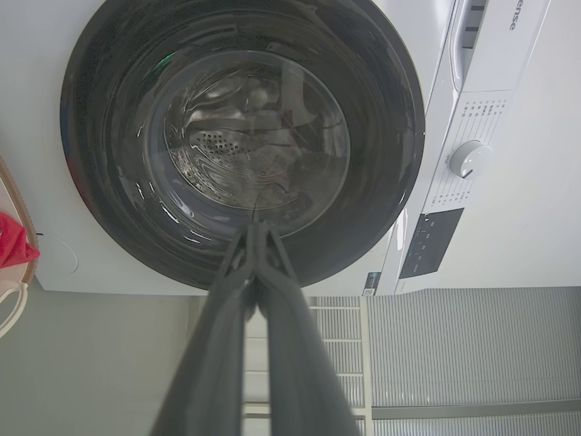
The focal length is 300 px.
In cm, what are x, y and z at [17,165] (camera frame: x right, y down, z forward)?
(-43.7, -8.5, 42.9)

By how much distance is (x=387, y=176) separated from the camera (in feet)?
1.417

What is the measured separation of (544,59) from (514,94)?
0.177 ft

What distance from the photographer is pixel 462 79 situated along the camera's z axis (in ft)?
1.298

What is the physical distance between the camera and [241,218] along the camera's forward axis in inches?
21.35

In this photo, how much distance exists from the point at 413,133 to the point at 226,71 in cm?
26.8

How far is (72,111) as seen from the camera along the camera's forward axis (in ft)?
1.164

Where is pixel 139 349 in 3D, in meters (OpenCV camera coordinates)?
(-0.581, 0.505, 1.099)

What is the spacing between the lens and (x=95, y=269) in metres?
0.562

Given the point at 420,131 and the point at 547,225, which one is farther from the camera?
the point at 547,225

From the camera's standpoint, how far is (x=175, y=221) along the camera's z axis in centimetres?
48.6

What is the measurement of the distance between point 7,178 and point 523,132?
765 millimetres

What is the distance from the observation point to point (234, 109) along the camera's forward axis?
0.445 meters

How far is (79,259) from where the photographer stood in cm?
54.6

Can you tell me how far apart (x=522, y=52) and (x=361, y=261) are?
38.7cm

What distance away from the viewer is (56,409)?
2.197 ft

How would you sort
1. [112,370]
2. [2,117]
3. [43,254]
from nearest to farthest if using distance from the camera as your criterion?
1. [2,117]
2. [43,254]
3. [112,370]

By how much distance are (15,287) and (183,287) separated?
0.271 meters

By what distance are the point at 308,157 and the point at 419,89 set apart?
179 mm

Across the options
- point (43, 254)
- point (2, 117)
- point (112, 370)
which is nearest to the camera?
point (2, 117)

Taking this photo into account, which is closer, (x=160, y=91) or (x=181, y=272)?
(x=160, y=91)

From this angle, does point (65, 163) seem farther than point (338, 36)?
Yes

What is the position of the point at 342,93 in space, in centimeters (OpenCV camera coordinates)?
(6.7, -16.3, 38.9)
